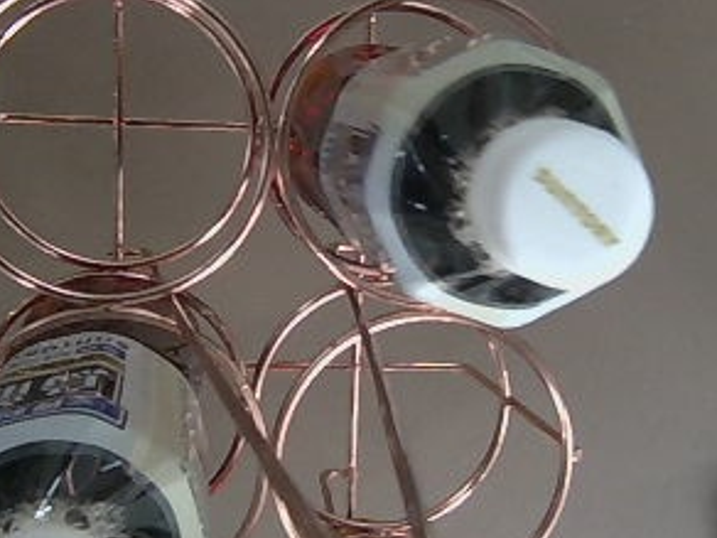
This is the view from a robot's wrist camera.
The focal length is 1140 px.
**How far is the spot at (710, 305) to the spot at (526, 327) in mm?**
Around 97 millimetres

**How far is the spot at (590, 20) to the spot at (669, 124) in mm?**
Around 64 millimetres

**How far is the spot at (659, 153) to the spot at (38, 165) in mm?**
Around 292 millimetres

**Depth estimate for the spot at (526, 327), please. Use mm.**
Around 552 millimetres

